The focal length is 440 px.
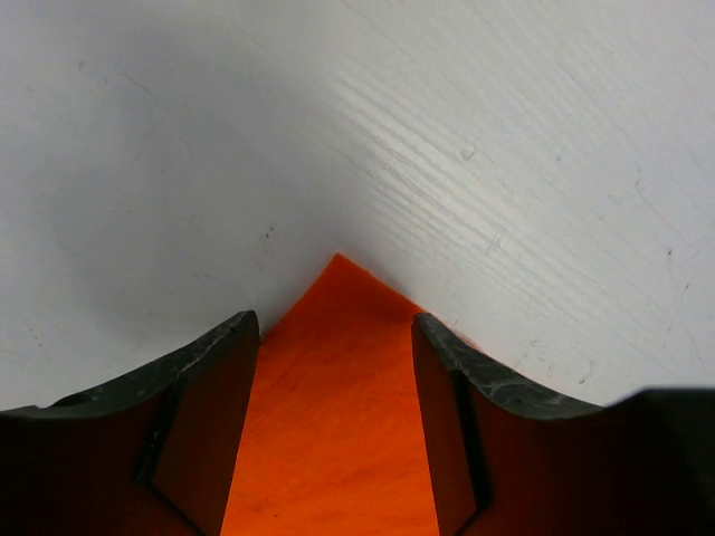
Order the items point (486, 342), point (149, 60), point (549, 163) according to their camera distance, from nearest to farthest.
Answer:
point (149, 60) → point (549, 163) → point (486, 342)

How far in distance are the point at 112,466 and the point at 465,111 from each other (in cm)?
12.8

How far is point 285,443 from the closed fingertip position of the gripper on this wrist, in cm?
5.9

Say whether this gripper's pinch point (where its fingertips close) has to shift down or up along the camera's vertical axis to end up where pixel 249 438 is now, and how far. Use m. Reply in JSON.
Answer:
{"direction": "down", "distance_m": 0.047}

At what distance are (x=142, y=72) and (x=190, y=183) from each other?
0.106 ft

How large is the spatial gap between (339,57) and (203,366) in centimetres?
9.2

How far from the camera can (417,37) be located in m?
0.13

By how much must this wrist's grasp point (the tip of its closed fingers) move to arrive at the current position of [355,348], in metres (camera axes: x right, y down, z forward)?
(0.008, 0.011, 0.011)

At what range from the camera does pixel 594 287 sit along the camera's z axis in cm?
16.6

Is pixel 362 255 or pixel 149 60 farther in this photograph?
pixel 362 255

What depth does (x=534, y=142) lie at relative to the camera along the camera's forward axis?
142 millimetres

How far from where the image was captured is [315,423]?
0.17 m

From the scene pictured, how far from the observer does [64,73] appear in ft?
0.39

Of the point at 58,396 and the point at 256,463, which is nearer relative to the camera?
the point at 58,396

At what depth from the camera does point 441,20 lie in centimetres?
12.5

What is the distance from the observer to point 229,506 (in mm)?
179

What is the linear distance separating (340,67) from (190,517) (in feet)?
0.39

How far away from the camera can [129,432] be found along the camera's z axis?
65 millimetres

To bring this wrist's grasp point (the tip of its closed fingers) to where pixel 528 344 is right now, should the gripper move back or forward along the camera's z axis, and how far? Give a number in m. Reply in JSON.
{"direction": "forward", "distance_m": 0.022}

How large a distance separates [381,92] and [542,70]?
51 millimetres

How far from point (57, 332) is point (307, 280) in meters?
0.08

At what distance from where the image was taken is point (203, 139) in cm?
12.8

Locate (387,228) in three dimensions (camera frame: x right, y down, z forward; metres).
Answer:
(0.013, -0.015, 0.146)

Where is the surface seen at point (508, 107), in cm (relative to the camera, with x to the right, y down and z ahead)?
(5.0, -5.2, 13.7)

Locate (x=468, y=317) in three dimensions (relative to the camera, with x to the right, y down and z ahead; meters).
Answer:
(0.045, 0.017, 0.163)

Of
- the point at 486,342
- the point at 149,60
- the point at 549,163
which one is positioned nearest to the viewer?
the point at 149,60

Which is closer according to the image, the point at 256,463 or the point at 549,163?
the point at 549,163
